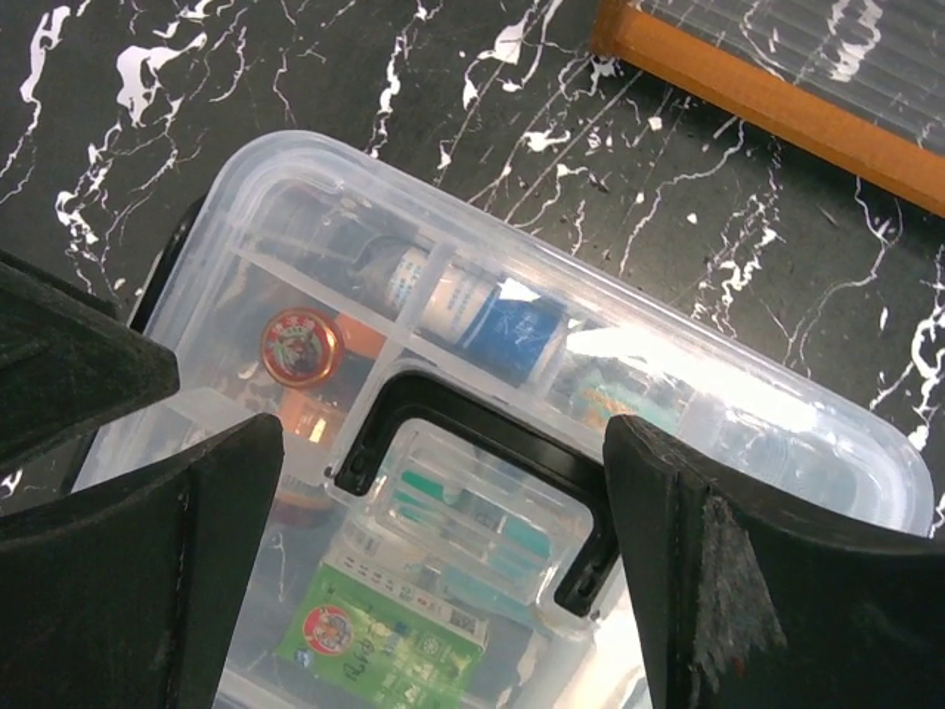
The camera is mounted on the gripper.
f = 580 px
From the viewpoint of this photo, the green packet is 0.169 metres away.
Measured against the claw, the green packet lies left.
